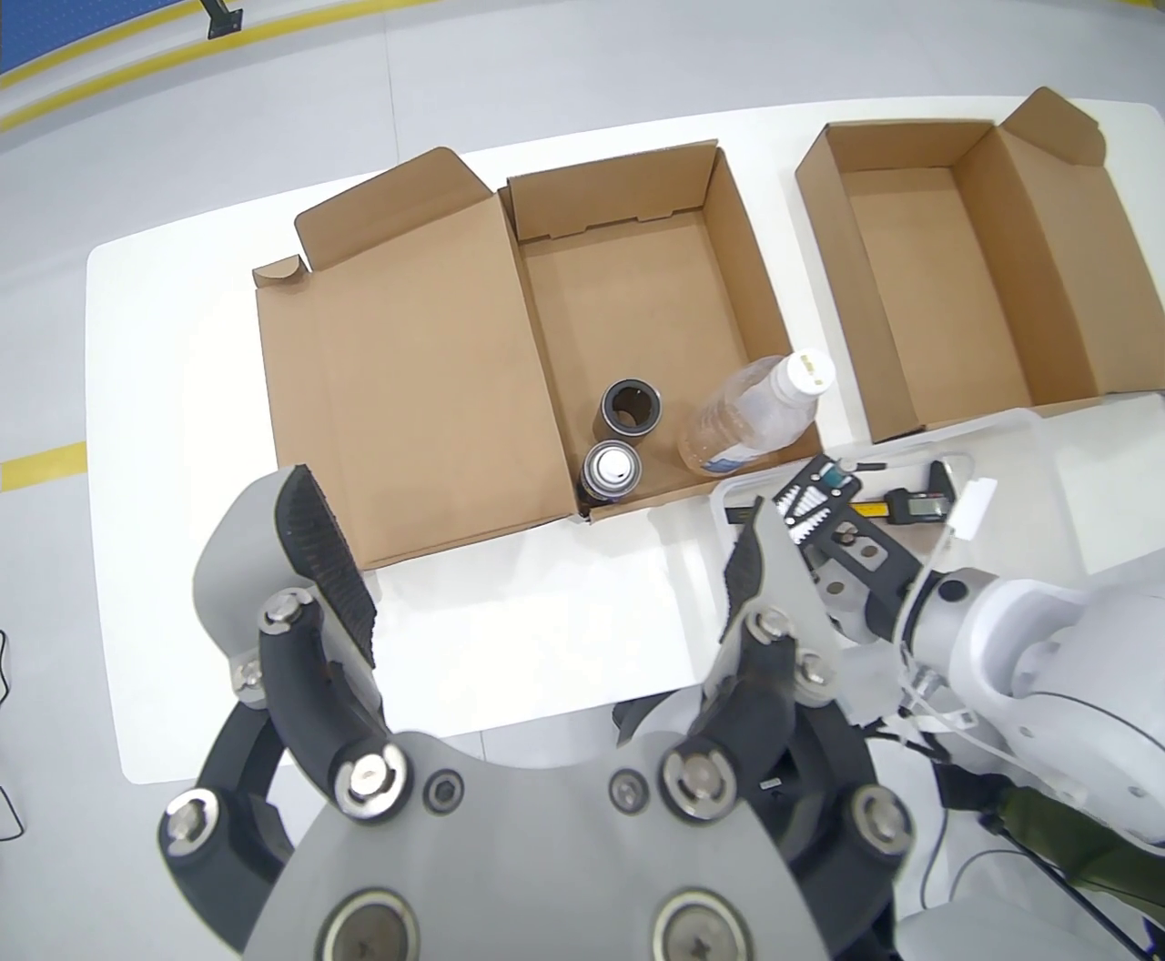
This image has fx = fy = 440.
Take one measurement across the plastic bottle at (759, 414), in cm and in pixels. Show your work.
True size ≈ 6.1 cm
Edge pixels: (738, 372), (776, 449)
Apparent size = √((776 − 738)² + (449 − 372)²) = 86 px
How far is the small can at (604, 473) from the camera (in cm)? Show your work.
True size ≈ 4.2 cm
Edge pixels: (583, 463), (633, 488)
Apparent size = √((633 − 583)² + (488 − 463)²) = 56 px
Depth = focal length × true size ÷ apparent size = 440 × 4.2 ÷ 56 = 33.0 cm
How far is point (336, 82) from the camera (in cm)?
141.0
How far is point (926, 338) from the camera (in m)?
0.445
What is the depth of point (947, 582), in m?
0.247
